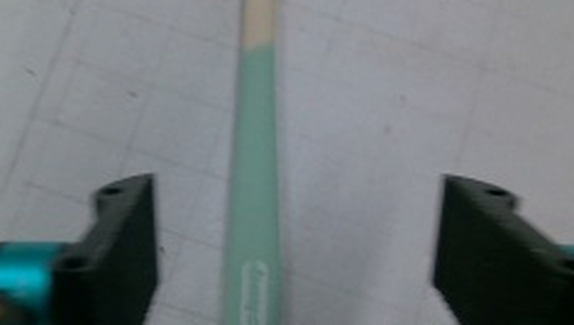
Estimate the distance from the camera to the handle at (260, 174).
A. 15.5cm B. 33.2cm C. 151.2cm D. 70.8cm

A

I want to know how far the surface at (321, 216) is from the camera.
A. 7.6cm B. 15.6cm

B

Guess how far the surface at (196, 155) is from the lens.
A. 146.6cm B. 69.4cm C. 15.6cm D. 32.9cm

C

